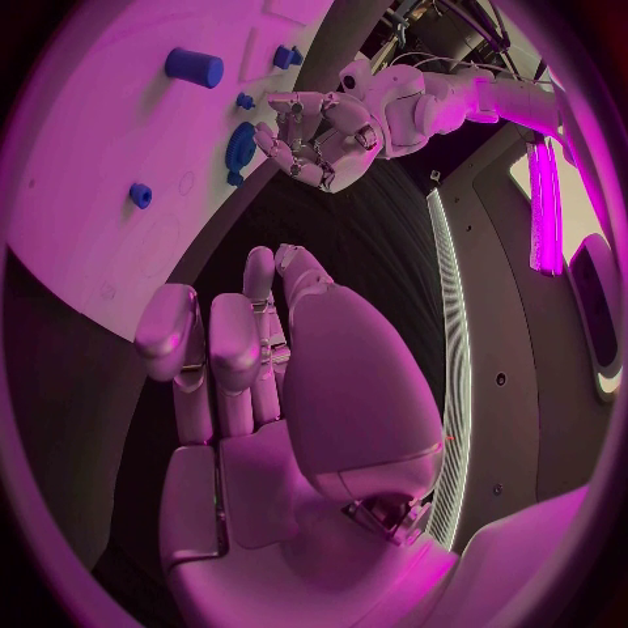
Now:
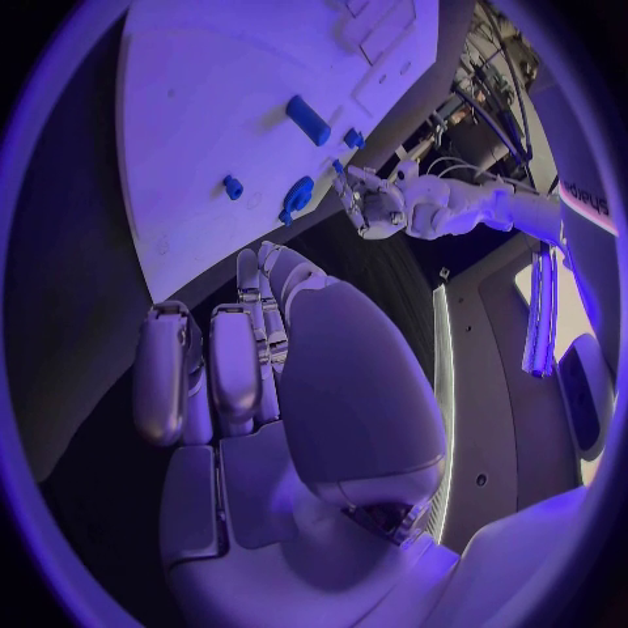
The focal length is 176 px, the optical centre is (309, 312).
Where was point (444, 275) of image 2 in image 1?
[435, 178]
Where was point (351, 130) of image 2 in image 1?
[279, 49]
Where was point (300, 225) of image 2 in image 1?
[261, 177]
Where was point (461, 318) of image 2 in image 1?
[459, 219]
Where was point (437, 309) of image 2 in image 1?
[433, 214]
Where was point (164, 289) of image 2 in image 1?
[130, 322]
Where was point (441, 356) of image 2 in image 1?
[445, 261]
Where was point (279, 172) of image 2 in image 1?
[201, 137]
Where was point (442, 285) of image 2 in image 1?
[435, 189]
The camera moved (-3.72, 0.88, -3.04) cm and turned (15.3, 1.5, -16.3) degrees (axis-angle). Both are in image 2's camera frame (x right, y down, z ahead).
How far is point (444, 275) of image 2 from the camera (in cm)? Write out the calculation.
Match in image 1: (435, 178)
Lens distortion: too large to triangulate
Depth by eye: about 242.8 cm
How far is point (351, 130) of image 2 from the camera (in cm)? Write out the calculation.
Match in image 1: (279, 49)
Lens distortion: too large to triangulate
Depth by eye: about 20.8 cm
